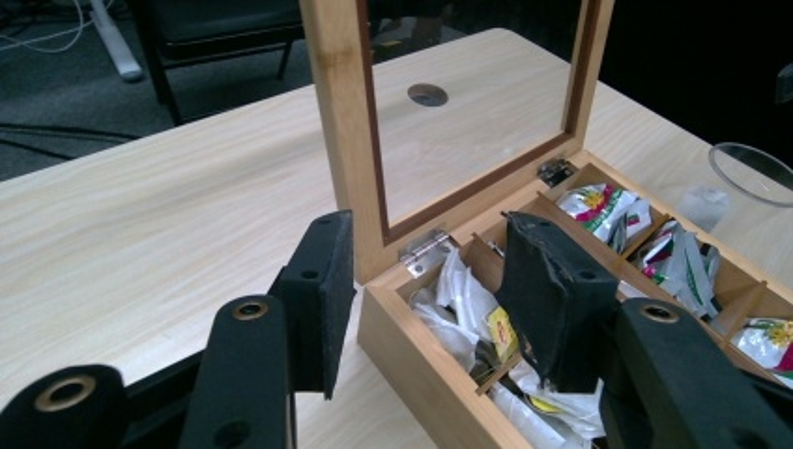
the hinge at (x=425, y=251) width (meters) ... 0.019
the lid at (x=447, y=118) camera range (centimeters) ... 23.1
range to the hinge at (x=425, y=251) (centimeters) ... 24.6
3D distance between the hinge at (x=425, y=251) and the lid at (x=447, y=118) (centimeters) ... 7.9
